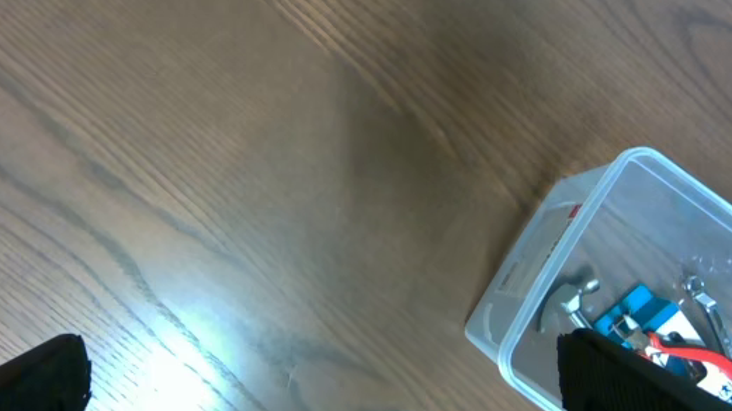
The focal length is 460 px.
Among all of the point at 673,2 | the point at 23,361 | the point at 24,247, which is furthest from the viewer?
the point at 673,2

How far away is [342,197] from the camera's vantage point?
1.248 feet

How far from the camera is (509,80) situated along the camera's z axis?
412 mm

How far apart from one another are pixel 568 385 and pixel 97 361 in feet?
1.173

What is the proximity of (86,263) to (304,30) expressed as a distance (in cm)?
26.0

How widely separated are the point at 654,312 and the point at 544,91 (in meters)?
0.208

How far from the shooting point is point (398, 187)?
389 mm

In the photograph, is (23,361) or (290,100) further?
(290,100)

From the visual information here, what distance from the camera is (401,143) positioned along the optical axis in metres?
0.392

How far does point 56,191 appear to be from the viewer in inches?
13.54

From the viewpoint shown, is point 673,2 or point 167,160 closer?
point 167,160

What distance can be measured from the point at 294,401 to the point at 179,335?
105 millimetres

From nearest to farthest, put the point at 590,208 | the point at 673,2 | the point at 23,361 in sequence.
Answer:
the point at 23,361 → the point at 590,208 → the point at 673,2

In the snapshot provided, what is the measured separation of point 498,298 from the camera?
13.95 inches

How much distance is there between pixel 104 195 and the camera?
0.350 metres

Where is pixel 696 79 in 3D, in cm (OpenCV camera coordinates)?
(31.1, -12.0, 44.2)

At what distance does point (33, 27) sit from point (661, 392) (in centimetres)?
45.5

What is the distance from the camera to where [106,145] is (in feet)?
1.157

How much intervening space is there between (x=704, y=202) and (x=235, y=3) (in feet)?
1.267

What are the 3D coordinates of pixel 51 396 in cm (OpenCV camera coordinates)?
(-5.5, 3.3, 7.7)

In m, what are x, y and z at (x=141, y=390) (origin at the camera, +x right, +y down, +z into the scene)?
(-0.174, 0.143, 0.345)

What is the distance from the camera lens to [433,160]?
395 millimetres
